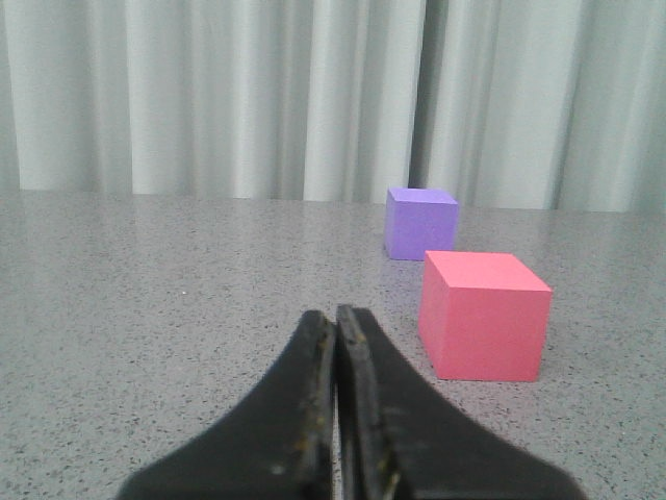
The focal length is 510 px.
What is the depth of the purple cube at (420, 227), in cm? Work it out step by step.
Actual size ≈ 7.4 cm
Endpoints: (419, 259), (423, 188)
Apparent size = √((423 − 419)² + (259 − 188)²) = 71 px
Distance from the camera = focal length × actual size / apparent size = 510 × 7.4 / 71 = 53.2 cm
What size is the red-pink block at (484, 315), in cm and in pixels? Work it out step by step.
Actual size ≈ 8.1 cm
Endpoints: (482, 379), (487, 253)
Apparent size = √((487 − 482)² + (379 − 253)²) = 126 px
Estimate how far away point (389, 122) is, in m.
0.704
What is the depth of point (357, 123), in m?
0.722
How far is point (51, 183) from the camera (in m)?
0.709
